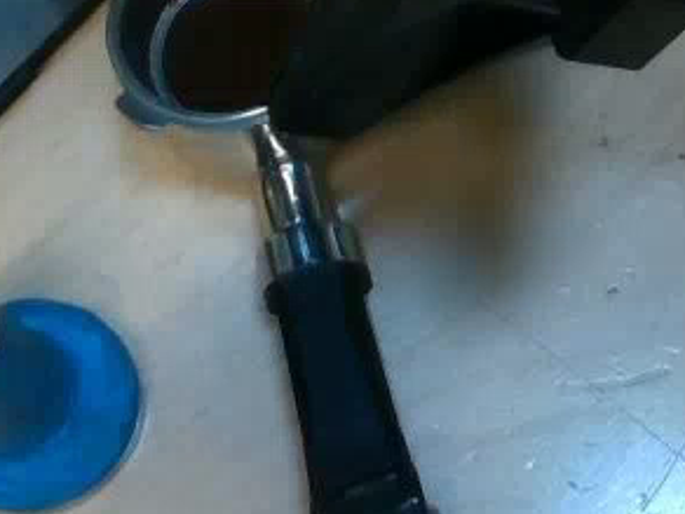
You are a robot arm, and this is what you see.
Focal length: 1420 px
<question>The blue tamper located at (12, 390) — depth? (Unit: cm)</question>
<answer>30.2 centimeters</answer>
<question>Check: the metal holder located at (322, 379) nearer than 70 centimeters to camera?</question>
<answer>yes</answer>
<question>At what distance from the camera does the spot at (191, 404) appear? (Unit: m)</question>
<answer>0.351 meters</answer>
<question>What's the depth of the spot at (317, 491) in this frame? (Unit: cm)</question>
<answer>31.5 centimeters</answer>
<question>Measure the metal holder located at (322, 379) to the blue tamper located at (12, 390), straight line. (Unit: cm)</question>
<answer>6.6 centimeters</answer>
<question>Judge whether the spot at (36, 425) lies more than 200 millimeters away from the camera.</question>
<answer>yes</answer>
